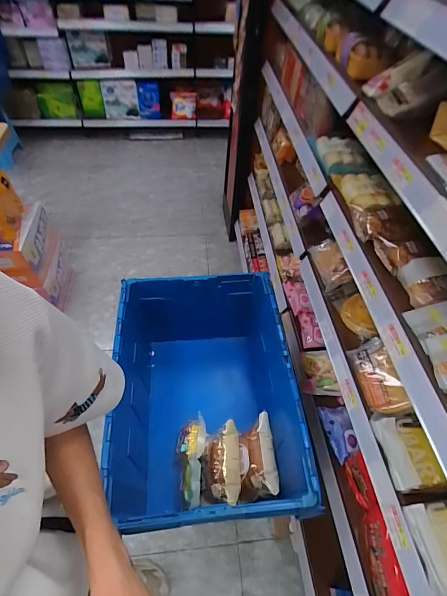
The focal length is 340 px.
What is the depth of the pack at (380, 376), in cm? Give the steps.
Edge pixels: (369, 340), (403, 413)
True span ≈ 16.9 cm
Span in pixels = √((403 - 369)² + (413 - 340)²) = 81 px
Distance from the camera = focal length · true span / span in pixels = 340 · 16.9 / 81 = 70.9 cm
